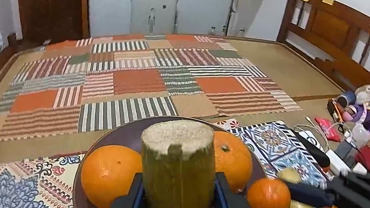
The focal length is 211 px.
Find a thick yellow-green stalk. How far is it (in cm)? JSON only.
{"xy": [178, 199], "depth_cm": 9.1}
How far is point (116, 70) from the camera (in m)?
0.794
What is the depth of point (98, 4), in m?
1.602
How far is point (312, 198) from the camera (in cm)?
13.8
